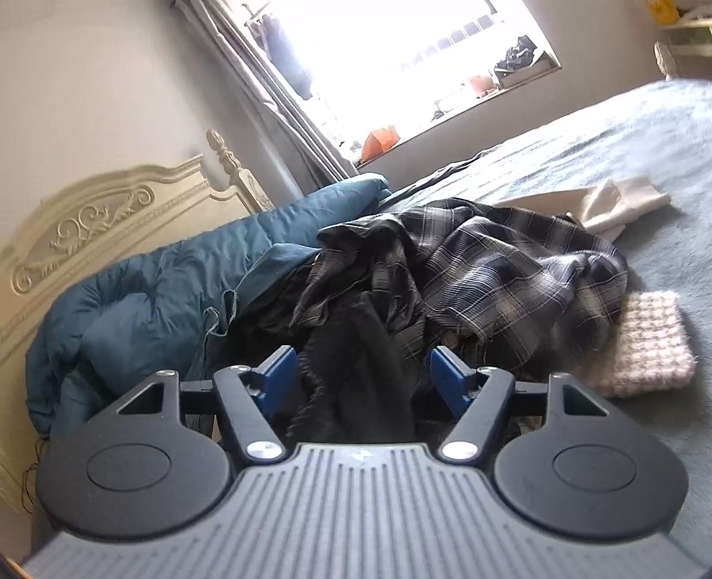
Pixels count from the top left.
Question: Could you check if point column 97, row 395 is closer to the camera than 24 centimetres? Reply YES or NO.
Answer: NO.

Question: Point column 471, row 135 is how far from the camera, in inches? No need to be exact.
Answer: Approximately 63 inches.

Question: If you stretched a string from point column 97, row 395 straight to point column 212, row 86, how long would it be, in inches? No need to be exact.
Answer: About 79 inches, straight-line.

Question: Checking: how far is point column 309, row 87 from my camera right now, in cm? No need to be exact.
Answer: About 195 centimetres.

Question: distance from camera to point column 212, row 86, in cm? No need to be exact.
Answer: Its depth is about 177 centimetres.

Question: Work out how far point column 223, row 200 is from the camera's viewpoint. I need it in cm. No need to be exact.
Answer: I'd estimate 155 centimetres.

